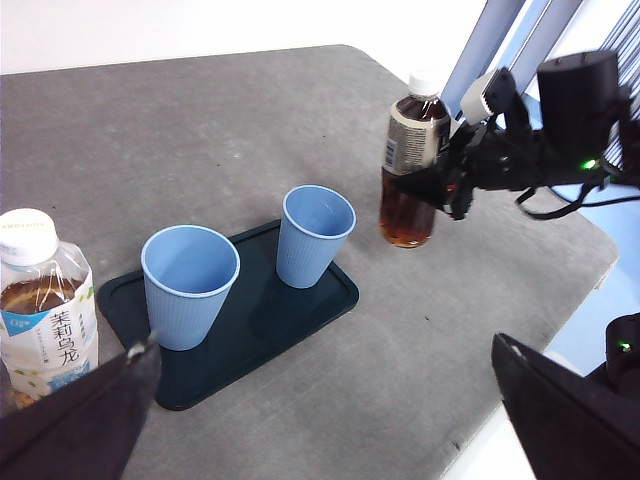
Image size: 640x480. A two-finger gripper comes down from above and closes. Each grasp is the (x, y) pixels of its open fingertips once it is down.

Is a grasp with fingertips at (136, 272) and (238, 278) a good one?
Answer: Yes

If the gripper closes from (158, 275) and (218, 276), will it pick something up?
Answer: No

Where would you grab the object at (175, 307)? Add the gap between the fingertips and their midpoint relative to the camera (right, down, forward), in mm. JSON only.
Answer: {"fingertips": [[137, 270], [238, 283]], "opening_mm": 90, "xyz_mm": [-128, 34, 421]}

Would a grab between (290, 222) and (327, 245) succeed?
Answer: No

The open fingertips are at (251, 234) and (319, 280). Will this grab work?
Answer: No

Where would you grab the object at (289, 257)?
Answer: [[276, 213], [349, 242]]

